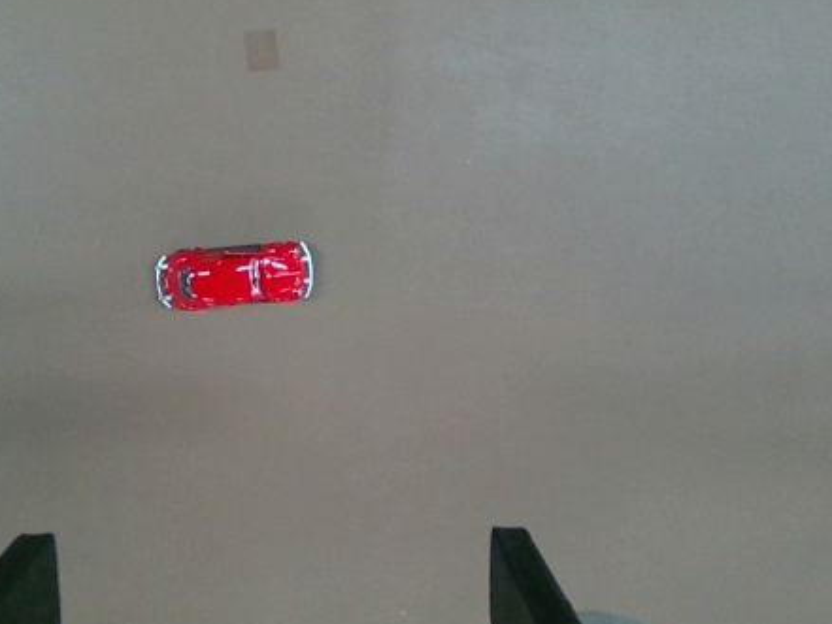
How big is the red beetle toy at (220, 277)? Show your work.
Actual size ≈ 12.1 cm
Opposite edges: (155, 283), (313, 270)
Apparent size = √((313 − 155)² + (283 − 270)²) = 159 px
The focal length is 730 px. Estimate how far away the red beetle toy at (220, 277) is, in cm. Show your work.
Distance from the camera = focal length × actual size / apparent size = 730 × 12.1 / 159 = 55.6 cm
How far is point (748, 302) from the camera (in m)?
0.600
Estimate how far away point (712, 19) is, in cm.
56.6
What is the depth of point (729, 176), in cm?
58.4
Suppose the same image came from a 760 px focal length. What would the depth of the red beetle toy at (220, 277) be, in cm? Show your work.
Distance from the camera = focal length × actual size / apparent size = 760 × 12.1 / 159 = 57.8 cm
